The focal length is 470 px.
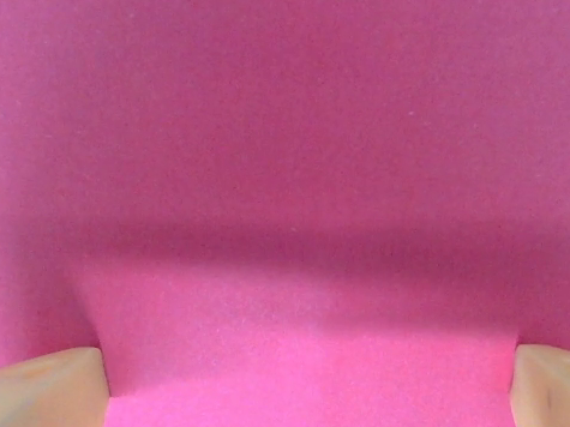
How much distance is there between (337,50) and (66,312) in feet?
0.214

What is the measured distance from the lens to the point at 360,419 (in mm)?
95

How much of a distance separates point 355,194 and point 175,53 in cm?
3.5

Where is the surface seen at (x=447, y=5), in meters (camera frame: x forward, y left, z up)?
(0.063, -0.023, 0.029)

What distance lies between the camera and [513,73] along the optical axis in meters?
0.067

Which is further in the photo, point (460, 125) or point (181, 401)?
point (181, 401)

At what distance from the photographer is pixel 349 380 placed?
9.1cm

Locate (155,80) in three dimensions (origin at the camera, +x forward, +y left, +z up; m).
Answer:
(0.069, 0.019, 0.019)

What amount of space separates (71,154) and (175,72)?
22 mm

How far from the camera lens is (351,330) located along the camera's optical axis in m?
0.086

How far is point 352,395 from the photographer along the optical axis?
9.3 cm

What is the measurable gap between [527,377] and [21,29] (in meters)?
0.101

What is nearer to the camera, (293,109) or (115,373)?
(293,109)

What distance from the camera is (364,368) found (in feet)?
0.295

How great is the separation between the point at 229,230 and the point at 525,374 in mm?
60

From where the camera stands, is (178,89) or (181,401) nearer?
(178,89)

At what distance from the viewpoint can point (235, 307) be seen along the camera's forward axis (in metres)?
0.084

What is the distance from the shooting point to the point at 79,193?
0.077 m

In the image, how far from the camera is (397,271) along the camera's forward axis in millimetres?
81

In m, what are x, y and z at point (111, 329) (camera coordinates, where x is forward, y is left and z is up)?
(0.087, 0.031, -0.021)
